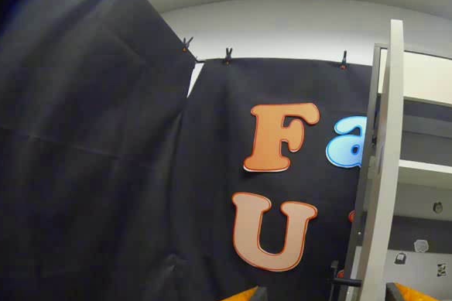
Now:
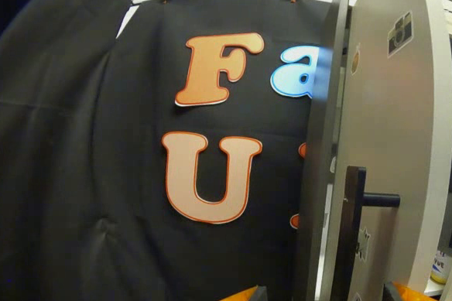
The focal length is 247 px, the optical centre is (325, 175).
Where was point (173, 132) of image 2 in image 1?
[242, 193]
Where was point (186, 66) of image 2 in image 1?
[252, 134]
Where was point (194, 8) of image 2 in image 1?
[255, 73]
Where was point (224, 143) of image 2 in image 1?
[285, 206]
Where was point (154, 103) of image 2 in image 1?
[225, 164]
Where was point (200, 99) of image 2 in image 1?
[266, 166]
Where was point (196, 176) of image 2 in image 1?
[260, 231]
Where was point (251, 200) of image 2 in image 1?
[305, 255]
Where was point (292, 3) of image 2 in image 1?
[342, 69]
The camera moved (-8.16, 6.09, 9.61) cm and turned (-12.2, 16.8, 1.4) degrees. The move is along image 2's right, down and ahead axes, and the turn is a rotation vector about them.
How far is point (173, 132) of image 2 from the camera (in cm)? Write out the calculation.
Same point in image 1: (242, 193)
Lens distortion: too large to triangulate
Depth by eye ≈ 66.3 cm
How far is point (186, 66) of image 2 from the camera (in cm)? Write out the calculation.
Same point in image 1: (252, 134)
Lens distortion: too large to triangulate
Depth by eye ≈ 66.2 cm
